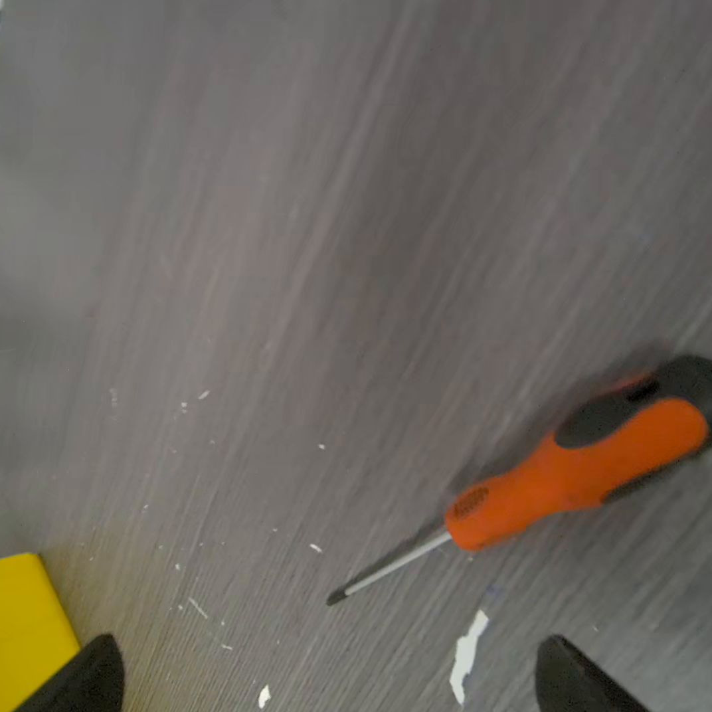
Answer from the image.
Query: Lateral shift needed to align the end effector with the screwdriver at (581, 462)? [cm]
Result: right: 6.8
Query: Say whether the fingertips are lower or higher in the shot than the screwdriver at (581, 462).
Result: lower
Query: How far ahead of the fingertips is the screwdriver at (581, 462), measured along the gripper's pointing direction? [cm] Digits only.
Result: 4.0
